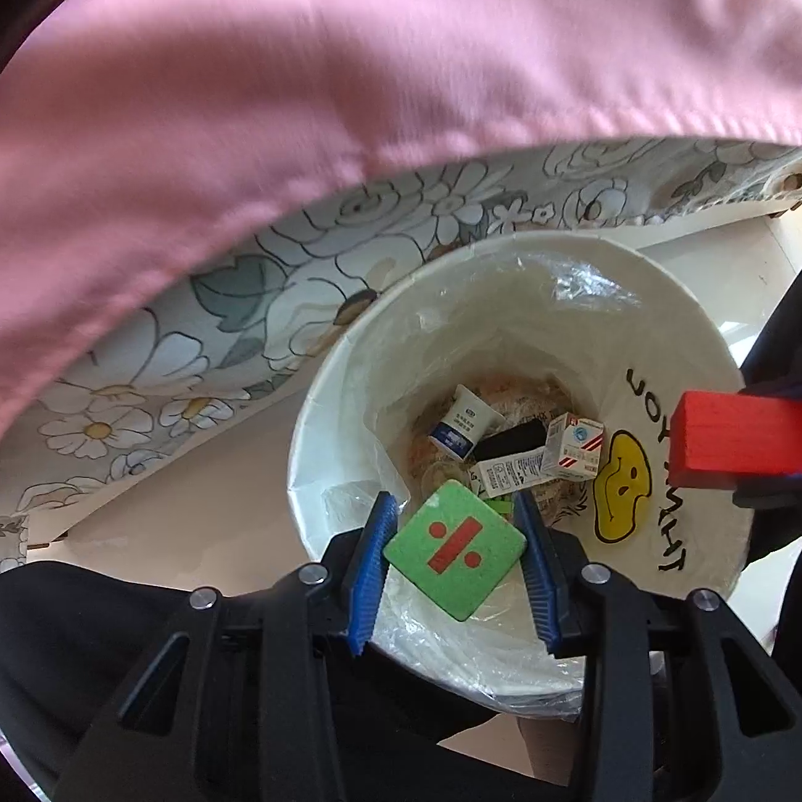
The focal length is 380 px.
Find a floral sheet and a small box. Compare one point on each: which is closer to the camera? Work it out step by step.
Floral sheet: at (226, 338), depth ≈ 11.4 cm
Small box: at (572, 452), depth ≈ 34.7 cm
Compare the depths: 11.4 < 34.7
Closer: floral sheet
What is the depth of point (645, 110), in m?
0.068
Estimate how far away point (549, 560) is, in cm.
8.4
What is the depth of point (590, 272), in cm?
16.8
